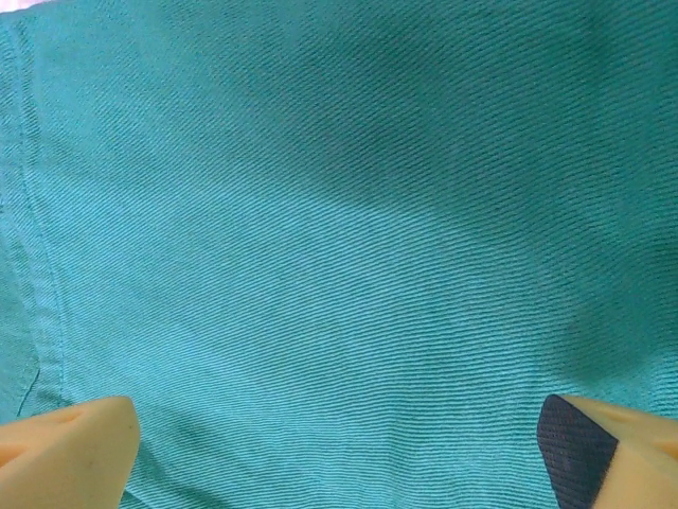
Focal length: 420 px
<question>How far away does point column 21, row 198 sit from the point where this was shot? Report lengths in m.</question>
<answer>Maybe 0.202 m.</answer>
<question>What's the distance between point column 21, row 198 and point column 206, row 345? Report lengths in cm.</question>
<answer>Straight line: 12.4 cm.</answer>
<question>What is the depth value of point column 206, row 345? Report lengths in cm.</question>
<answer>16.9 cm.</answer>
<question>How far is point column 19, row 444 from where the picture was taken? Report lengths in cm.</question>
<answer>Point column 19, row 444 sits about 7.0 cm away.</answer>
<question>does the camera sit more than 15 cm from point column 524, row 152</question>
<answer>No.</answer>
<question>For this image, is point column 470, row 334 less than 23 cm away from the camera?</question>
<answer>Yes.</answer>
